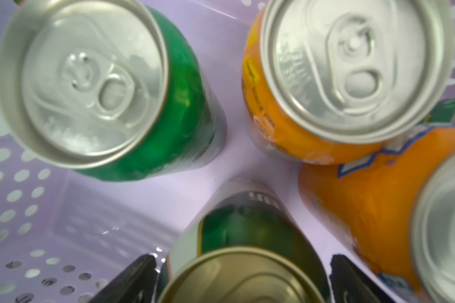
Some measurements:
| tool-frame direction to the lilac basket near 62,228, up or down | down |
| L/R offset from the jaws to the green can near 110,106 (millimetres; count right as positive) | -42 |
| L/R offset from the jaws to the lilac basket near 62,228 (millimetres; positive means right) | -167 |
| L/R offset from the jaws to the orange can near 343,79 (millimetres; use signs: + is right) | 30 |
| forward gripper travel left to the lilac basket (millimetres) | 67 |
